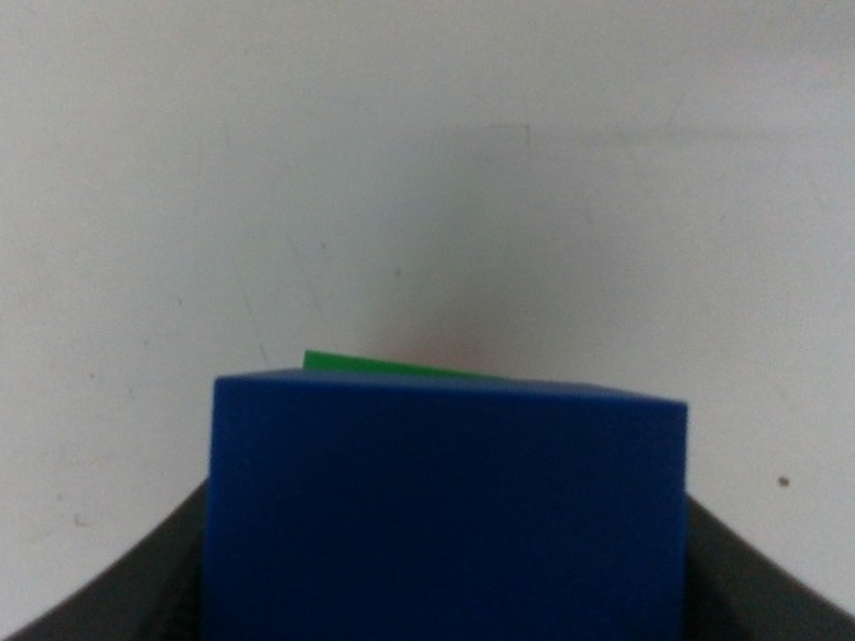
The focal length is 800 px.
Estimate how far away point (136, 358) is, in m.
0.29
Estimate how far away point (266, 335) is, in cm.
29.3
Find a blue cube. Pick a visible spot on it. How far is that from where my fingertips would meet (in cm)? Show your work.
Where the fingertips would meet: pixel (421, 541), depth: about 11.9 cm
Blue cube: pixel (444, 508), depth: about 9.1 cm
Ahead = object depth - fingertip depth = 9.1 - 11.9 = -2.8 cm
Right of the fingertips: about 0.1 cm
Down from the fingertips: about -1.1 cm
Distance = sqrt(ahead^2 + right^2 + down^2) = sqrt((-2.8)^2 + 0.1^2 + (-1.1)^2) = 3.0 cm
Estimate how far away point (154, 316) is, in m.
0.30
